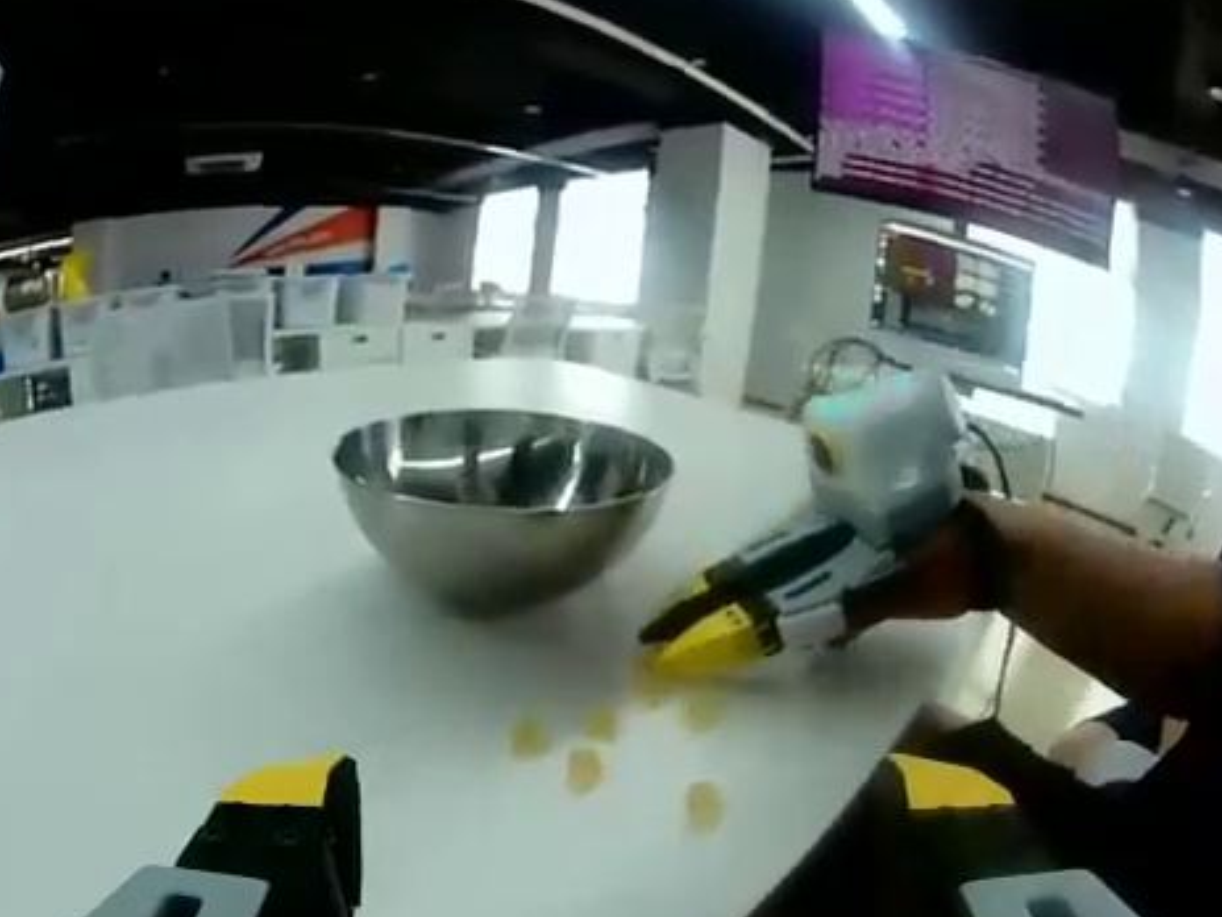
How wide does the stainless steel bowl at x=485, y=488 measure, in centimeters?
14.7 cm
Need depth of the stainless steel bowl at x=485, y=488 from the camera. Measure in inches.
14.0 in
